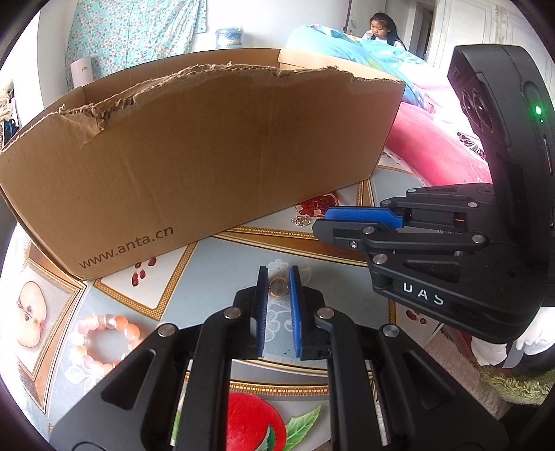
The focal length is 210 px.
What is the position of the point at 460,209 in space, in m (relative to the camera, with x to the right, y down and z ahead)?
(0.110, -0.007, 0.094)

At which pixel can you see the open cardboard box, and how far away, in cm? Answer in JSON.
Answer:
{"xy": [208, 156], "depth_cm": 10.2}

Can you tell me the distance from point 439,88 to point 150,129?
66.0 cm

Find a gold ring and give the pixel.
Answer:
[278,287]

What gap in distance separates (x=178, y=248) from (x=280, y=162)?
3.64 inches

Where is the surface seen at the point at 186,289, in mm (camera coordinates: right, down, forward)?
(-58, 43, 120)

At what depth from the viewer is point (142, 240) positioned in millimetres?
115

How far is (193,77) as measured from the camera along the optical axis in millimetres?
68

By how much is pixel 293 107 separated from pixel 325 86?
24mm

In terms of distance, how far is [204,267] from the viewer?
0.434 ft

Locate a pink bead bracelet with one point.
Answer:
[104,342]

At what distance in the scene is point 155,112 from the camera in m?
0.070

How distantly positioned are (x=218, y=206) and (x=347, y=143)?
108 millimetres

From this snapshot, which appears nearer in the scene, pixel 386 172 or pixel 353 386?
pixel 353 386

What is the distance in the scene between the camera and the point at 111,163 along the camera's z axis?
0.072 metres

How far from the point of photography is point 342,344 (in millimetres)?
61

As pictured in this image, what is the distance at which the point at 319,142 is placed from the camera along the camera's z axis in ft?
0.450

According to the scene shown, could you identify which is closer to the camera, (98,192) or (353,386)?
(353,386)

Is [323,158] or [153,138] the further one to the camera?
[323,158]

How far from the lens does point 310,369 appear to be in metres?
0.094
